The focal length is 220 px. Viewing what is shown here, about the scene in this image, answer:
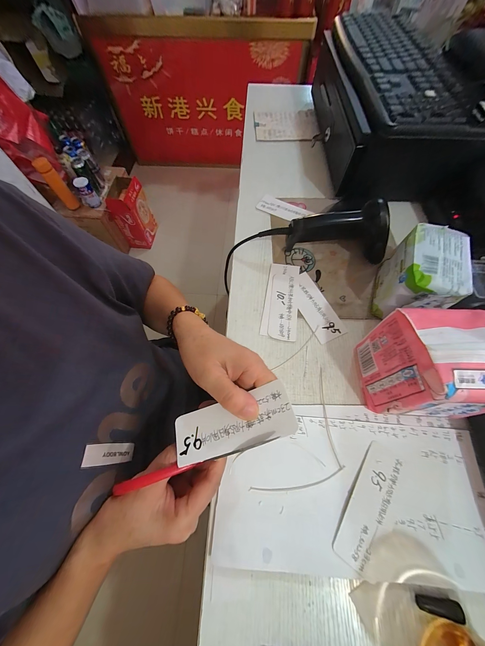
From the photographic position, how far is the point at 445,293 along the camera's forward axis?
0.776 feet

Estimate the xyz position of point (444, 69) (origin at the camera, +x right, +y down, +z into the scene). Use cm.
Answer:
(31.9, -40.1, 34.7)

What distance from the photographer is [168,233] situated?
1.782m

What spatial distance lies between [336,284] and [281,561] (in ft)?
1.081

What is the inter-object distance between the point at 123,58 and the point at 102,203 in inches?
31.64

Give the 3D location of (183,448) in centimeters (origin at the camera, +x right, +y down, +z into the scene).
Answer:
(-5.2, 11.0, 19.3)

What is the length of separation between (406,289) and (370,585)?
29.4 cm

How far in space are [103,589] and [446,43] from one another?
1750mm

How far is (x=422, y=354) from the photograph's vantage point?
191 mm

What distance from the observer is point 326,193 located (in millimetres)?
414

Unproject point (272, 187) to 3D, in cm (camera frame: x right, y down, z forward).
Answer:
(5.9, -26.9, 43.5)

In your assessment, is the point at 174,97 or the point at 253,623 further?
the point at 174,97

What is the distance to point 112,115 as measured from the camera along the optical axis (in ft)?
4.834

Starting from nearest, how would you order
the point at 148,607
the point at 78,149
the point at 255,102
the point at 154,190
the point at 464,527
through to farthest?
the point at 464,527, the point at 255,102, the point at 148,607, the point at 78,149, the point at 154,190

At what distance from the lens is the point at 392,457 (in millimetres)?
244

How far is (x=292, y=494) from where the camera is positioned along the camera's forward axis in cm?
22.9

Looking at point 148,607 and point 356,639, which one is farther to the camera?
point 148,607

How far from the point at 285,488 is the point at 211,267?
68.92 inches

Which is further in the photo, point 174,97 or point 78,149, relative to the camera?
point 174,97

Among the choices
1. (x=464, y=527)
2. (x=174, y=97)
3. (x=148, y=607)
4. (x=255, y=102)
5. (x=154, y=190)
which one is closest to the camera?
(x=464, y=527)

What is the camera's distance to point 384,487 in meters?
0.231

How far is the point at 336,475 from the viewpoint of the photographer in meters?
0.236

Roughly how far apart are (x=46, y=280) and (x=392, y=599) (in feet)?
1.353
